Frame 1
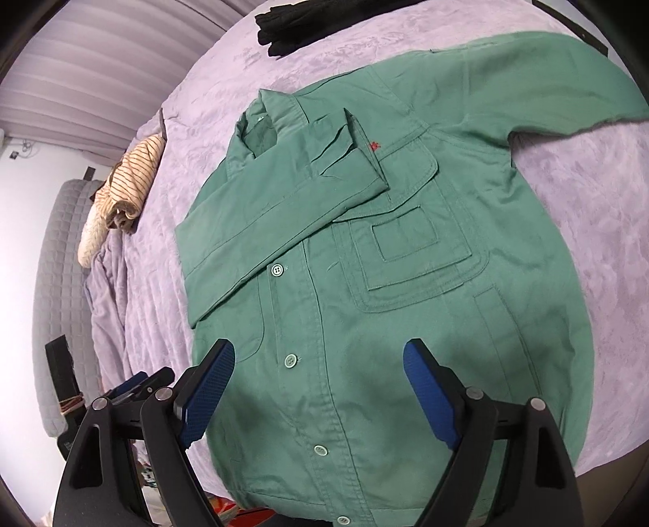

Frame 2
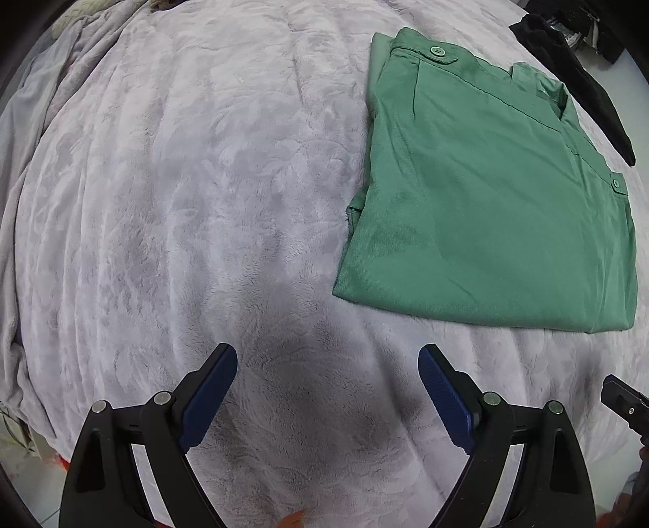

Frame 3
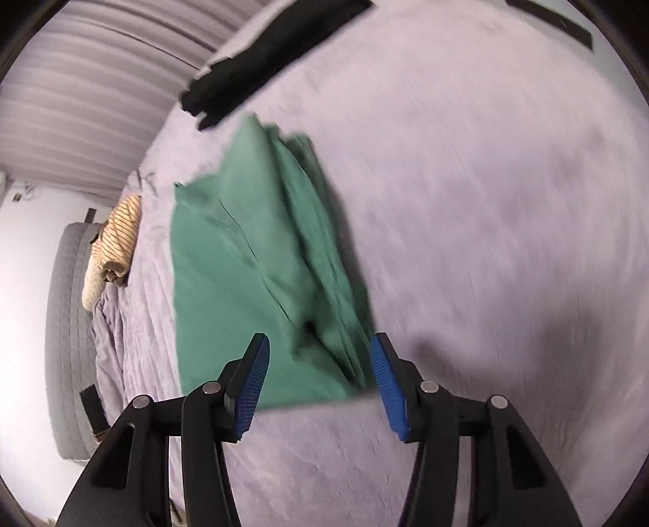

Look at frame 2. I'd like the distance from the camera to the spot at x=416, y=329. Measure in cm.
25.3 centimeters
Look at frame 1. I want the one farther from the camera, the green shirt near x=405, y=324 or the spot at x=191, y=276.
the spot at x=191, y=276
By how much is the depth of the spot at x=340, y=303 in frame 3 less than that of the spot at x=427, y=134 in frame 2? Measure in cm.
7.5 centimeters
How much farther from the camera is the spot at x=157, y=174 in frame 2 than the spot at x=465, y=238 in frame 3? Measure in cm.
11.5 centimeters
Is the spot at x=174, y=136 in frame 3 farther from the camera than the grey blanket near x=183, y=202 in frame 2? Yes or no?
yes
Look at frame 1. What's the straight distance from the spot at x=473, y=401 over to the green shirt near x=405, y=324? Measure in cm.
13.6 centimeters
